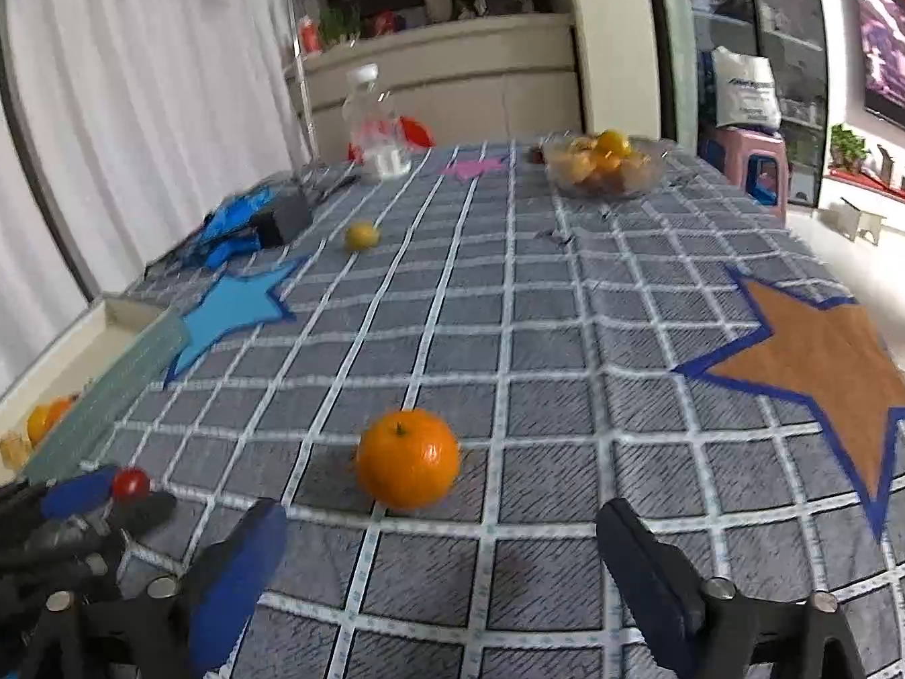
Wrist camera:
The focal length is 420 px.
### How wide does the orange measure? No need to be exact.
About 4 cm

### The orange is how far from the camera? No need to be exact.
About 14 cm

